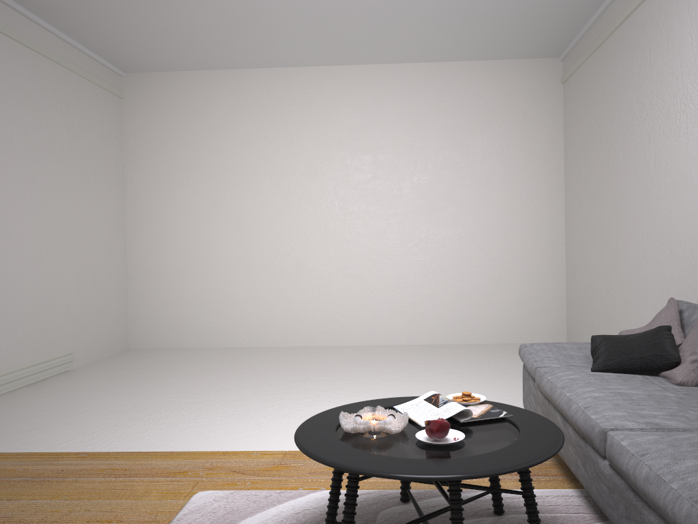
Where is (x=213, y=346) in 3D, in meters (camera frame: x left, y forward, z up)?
(1.86, 7.04, -0.98)

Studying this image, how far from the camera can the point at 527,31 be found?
5935 millimetres

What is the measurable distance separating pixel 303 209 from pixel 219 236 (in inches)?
40.8

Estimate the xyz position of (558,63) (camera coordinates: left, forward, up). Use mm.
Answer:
(-2087, 6800, 2237)

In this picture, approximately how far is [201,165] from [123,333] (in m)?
2.13

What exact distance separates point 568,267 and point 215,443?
4604 millimetres

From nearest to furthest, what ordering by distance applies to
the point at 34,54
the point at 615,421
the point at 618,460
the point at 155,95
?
the point at 618,460 → the point at 615,421 → the point at 34,54 → the point at 155,95

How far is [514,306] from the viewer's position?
688 cm

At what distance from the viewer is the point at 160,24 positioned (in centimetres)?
556

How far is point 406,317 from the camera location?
6.94 meters

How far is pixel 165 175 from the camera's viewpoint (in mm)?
7026

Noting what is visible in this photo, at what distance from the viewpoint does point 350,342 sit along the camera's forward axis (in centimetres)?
697

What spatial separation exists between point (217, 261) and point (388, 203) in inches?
82.3

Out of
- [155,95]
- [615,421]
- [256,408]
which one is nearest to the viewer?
[615,421]

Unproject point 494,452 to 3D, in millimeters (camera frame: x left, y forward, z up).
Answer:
(-378, 1881, -591)

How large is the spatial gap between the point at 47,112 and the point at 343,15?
2850mm

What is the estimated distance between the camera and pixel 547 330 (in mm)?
6865

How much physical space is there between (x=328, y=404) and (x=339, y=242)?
293 cm

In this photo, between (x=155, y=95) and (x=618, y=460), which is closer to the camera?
(x=618, y=460)

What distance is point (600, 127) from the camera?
5.56m

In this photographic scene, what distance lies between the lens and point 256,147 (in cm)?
697

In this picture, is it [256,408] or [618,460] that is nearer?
[618,460]

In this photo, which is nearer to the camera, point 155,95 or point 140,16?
point 140,16
